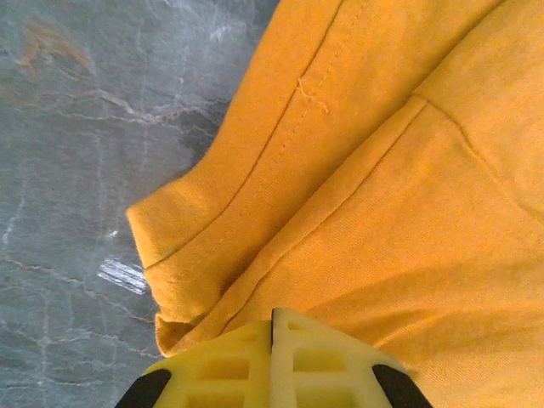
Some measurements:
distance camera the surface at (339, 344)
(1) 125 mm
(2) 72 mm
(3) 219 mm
2
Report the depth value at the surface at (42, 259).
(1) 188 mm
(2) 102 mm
2
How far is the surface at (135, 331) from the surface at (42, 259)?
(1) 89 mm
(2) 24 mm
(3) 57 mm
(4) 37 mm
4
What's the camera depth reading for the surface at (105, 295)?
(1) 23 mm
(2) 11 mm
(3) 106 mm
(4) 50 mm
3
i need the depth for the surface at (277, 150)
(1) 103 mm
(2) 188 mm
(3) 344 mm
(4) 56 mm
1
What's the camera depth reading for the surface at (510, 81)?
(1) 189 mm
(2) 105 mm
2
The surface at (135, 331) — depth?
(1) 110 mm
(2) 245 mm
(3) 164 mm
1
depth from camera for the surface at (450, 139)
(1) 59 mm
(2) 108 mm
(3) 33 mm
2
